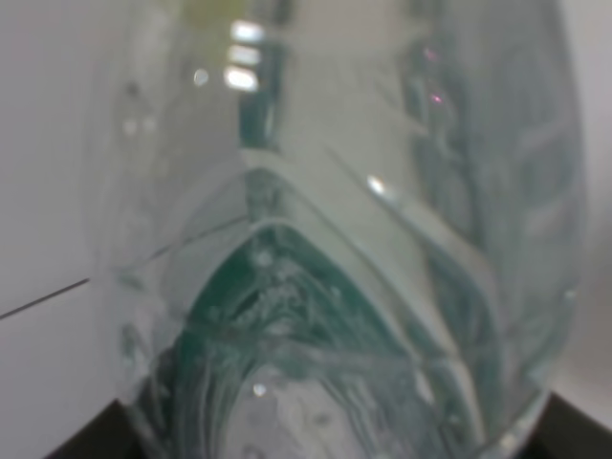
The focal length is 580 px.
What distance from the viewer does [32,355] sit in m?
0.402

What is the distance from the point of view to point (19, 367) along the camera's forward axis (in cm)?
40.1
